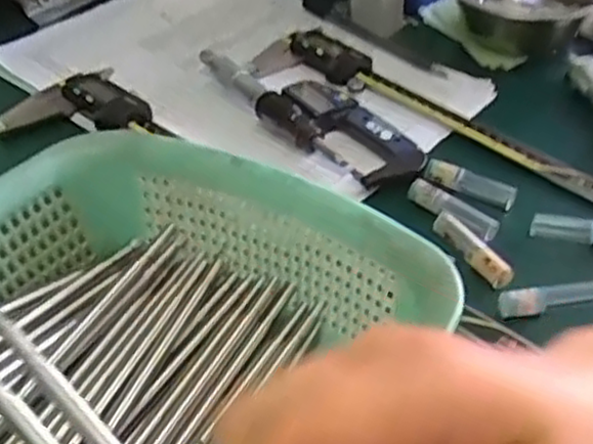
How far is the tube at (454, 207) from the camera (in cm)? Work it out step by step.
Opposite edges: (410, 187), (497, 233)
Actual size ≈ 5.8 cm
Size in pixels = √((497 − 410)² + (233 − 187)²) = 98 px
Focal length ≈ 740 px
Depth = focal length × actual size ÷ size in pixels = 740 × 5.8 ÷ 98 = 43.8 cm
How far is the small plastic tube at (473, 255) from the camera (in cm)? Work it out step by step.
Opposite edges: (437, 215), (509, 285)
Actual size ≈ 5.6 cm
Size in pixels = √((509 − 437)² + (285 − 215)²) = 100 px
Depth = focal length × actual size ÷ size in pixels = 740 × 5.6 ÷ 100 = 41.4 cm
